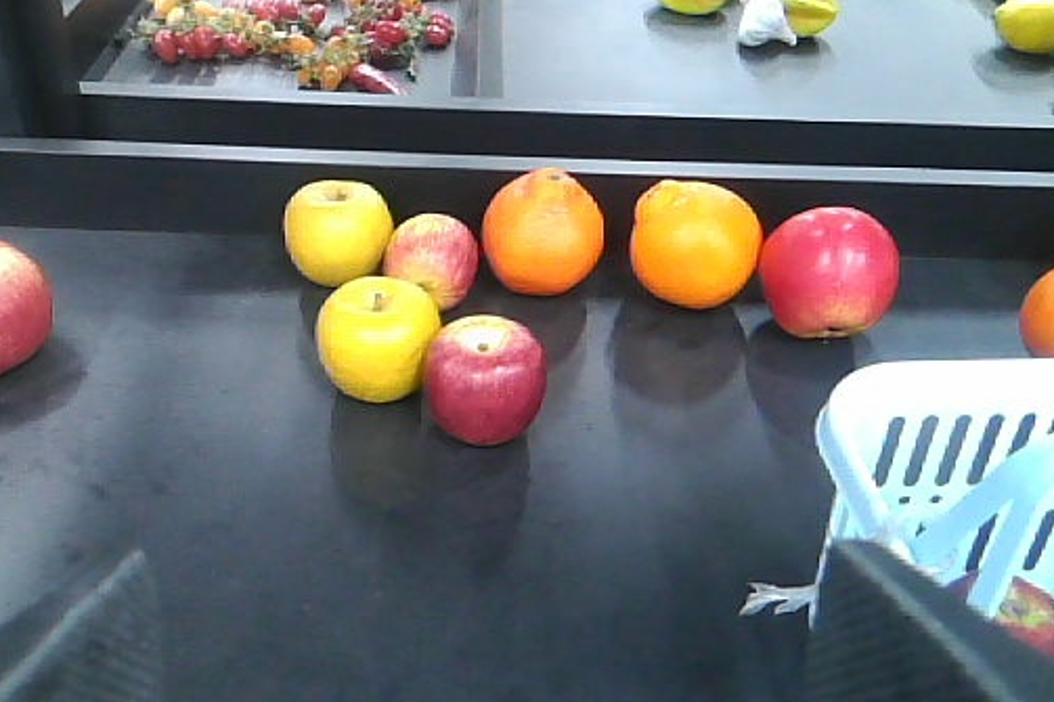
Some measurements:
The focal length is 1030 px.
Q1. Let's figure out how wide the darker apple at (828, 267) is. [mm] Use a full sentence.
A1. The breadth of the darker apple at (828, 267) is about 90 mm.

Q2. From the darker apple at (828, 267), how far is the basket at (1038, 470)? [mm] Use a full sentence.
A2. A string stretched from the darker apple at (828, 267) to the basket at (1038, 470) would measure 369 mm.

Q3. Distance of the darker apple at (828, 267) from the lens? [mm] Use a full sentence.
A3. Judging by eye, the darker apple at (828, 267) is 694 mm from the camera.

